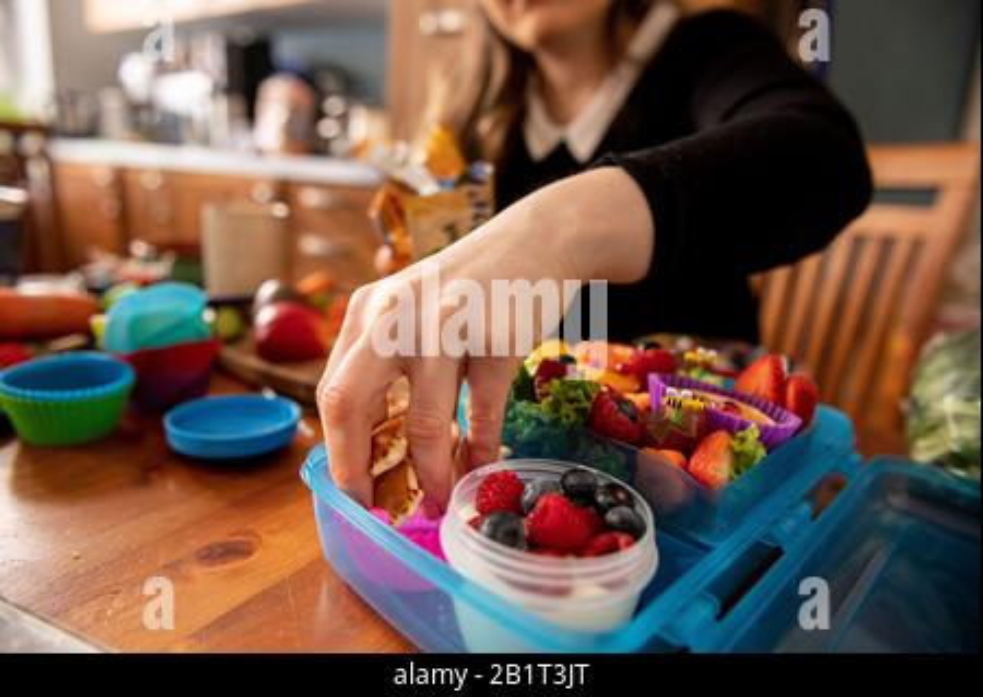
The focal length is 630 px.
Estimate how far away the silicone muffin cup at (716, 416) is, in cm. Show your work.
Edges: (647, 378), (799, 431)
Actual size ≈ 11.1 cm
Apparent size = sqrt((799 - 647)^2 + (431 - 378)^2) = 161 px
Distance from the camera = focal length * actual size / apparent size = 630 * 11.1 / 161 = 43.4 cm
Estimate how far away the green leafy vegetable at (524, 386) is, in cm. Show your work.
Edges: (523, 366), (523, 400)
Actual size ≈ 2.3 cm
Apparent size = 400 - 366 = 34 px
Distance from the camera = focal length * actual size / apparent size = 630 * 2.3 / 34 = 42.6 cm
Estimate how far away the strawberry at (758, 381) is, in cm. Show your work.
Edges: (736, 378), (787, 378)
Actual size ≈ 3.9 cm
Apparent size = 787 - 736 = 51 px
Distance from the camera = focal length * actual size / apparent size = 630 * 3.9 / 51 = 48.2 cm
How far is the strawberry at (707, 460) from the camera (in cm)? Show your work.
Edges: (715, 431), (715, 489)
Actual size ≈ 3.5 cm
Apparent size = 489 - 431 = 58 px
Distance from the camera = focal length * actual size / apparent size = 630 * 3.5 / 58 = 38.0 cm
